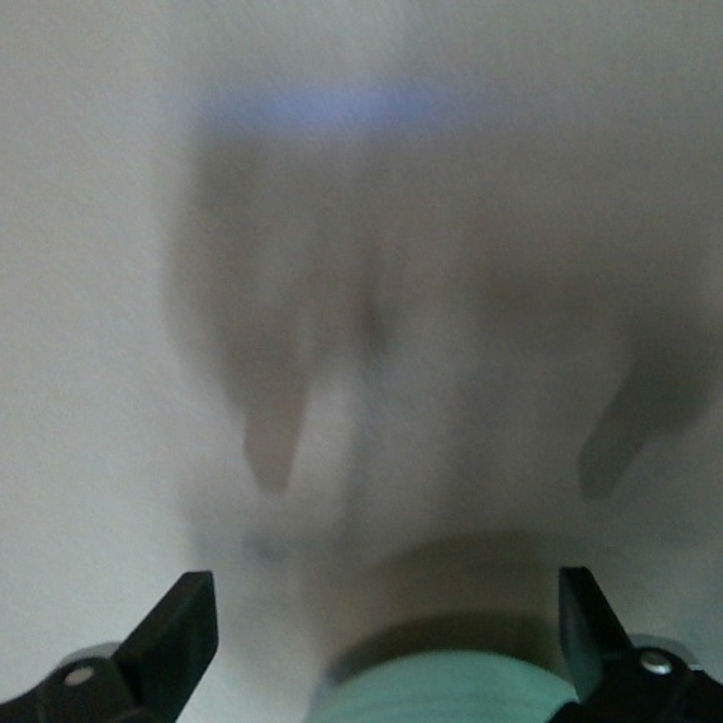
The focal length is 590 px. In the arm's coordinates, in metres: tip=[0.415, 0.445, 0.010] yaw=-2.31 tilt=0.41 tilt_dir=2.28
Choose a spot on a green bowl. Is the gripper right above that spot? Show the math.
Green bowl: at (448, 695)
Going straight down, the gripper lands at: (395, 527)
Gap right in the picture ≈ 0.017 m
Gap up in the picture ≈ -0.044 m
Picture right, in the arm's axes = (cos(yaw), sin(yaw)) = (cos(-2.31), sin(-2.31)) = (-0.674, -0.739)
Picture up, in the arm's axes = (-sin(yaw), cos(yaw)) = (0.739, -0.674)
Move = gap right × picture right + gap up × picture up = 0.017 × (-0.674, -0.739) + (-0.044) × (0.739, -0.674) = (-0.044, 0.017) m
New position = tip + move = (0.415, 0.445) + (-0.044, 0.017) = (0.371, 0.462) m
Length of the move = √((-0.044)² + 0.017²) = 0.047 m
Lined up (within 0.02 m)? 0.047 ≥ 0.02, so no
